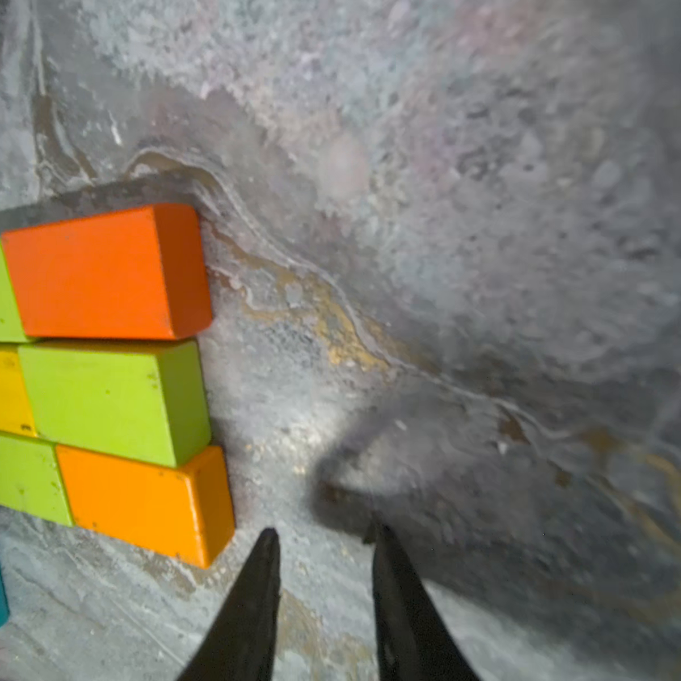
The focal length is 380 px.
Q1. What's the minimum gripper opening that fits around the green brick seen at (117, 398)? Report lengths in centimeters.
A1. ~3.1 centimeters

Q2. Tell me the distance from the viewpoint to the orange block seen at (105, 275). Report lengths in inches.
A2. ~3.6 inches

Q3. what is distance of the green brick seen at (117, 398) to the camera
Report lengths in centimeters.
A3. ~10.1 centimeters

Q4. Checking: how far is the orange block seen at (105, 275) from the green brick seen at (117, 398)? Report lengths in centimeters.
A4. ~3.1 centimeters

